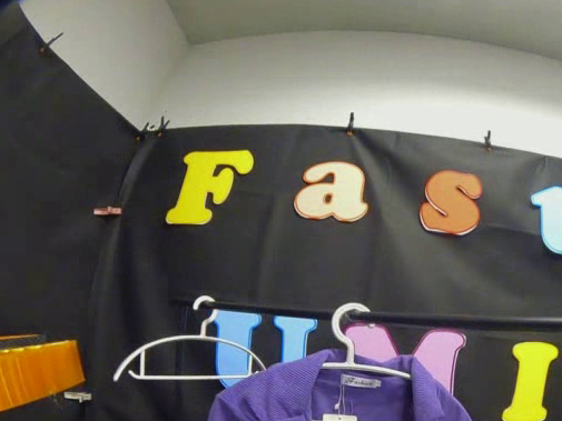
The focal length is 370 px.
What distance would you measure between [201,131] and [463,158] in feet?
3.17

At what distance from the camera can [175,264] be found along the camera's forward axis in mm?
1104

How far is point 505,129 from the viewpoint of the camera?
1484 millimetres

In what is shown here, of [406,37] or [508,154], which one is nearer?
[508,154]

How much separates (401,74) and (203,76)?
45.81 inches

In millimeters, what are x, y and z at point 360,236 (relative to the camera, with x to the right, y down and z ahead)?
(233, 85, 1032)

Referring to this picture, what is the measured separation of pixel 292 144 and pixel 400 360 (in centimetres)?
95.8

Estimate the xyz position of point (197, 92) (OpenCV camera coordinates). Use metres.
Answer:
(-0.540, -0.797, 1.986)

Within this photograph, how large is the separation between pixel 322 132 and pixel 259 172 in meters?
0.27

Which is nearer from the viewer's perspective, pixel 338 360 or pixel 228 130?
pixel 338 360

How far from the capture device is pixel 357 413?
1.338 ft

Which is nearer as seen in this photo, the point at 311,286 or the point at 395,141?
the point at 311,286

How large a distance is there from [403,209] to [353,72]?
117.7 cm

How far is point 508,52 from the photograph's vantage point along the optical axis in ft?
5.95

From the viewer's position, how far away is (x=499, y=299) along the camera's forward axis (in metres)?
0.84

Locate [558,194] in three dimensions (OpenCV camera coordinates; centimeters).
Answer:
(93.4, -11.7, 97.1)

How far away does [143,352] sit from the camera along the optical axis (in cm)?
57.9

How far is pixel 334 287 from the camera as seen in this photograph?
3.172ft

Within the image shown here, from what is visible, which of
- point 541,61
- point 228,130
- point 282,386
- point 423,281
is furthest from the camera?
point 541,61

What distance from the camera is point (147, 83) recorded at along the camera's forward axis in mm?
1949

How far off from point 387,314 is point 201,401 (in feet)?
2.62

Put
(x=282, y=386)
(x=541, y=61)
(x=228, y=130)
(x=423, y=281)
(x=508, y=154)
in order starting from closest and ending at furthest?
(x=282, y=386) < (x=423, y=281) < (x=508, y=154) < (x=228, y=130) < (x=541, y=61)

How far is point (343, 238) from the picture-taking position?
1.04 metres
